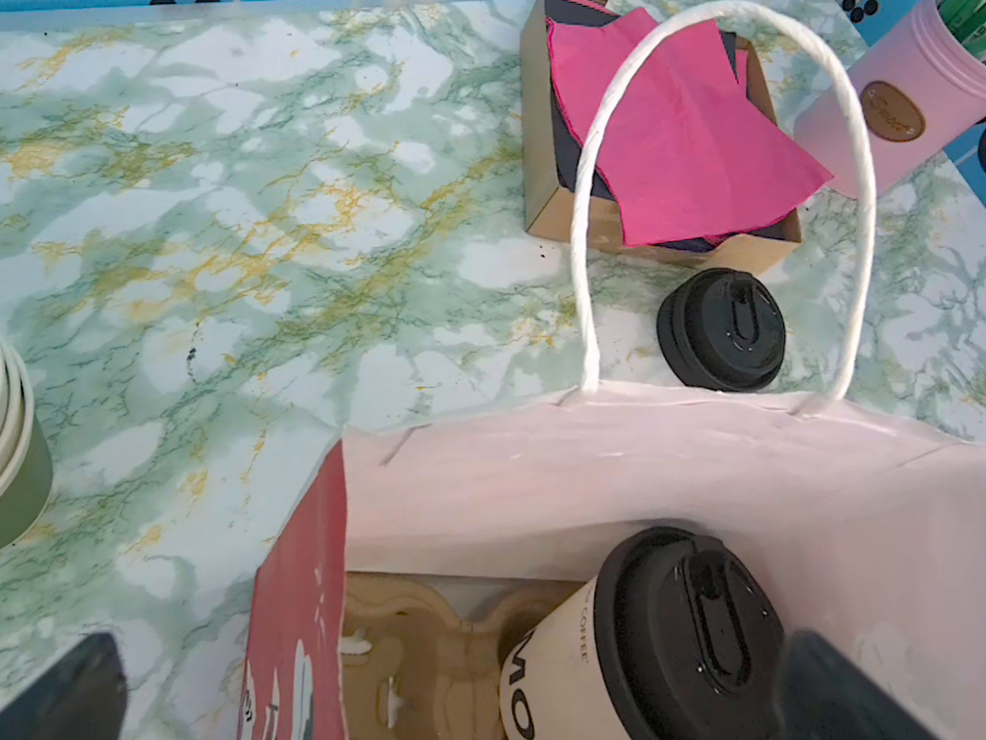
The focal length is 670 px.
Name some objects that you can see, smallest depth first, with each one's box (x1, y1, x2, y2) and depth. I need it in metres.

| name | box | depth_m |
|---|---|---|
| black plastic lid | [659, 269, 786, 392] | 0.473 |
| pink napkin | [548, 9, 831, 246] | 0.522 |

